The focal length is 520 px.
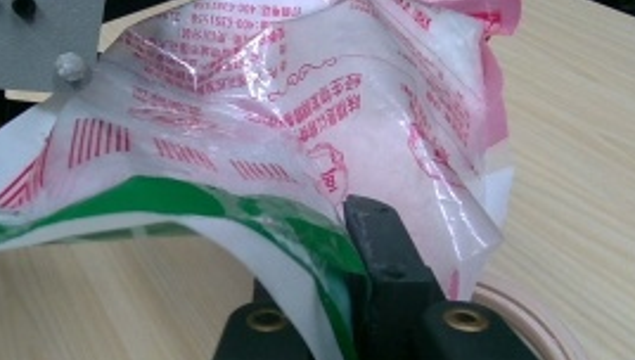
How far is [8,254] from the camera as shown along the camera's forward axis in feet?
0.94

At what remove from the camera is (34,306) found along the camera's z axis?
0.26m

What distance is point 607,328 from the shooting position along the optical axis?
25.2cm

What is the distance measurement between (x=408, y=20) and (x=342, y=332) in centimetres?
11.8

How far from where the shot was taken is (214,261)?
0.28 m

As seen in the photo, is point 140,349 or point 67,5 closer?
point 67,5

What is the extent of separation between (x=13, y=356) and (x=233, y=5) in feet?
0.68

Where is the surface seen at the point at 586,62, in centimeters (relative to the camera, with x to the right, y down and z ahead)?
(21.2, -9.2, 42.0)

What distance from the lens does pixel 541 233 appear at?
0.29 meters

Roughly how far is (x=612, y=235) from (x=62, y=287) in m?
0.30

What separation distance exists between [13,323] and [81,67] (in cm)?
21.3

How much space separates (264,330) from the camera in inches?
2.75

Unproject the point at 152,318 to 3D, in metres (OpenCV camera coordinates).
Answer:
(-0.084, 0.071, 0.256)

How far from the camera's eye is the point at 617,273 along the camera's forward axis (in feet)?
0.90

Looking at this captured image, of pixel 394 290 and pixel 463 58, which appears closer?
pixel 394 290

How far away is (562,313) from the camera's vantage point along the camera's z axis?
25.8 cm

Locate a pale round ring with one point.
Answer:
(531, 330)

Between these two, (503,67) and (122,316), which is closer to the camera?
(122,316)
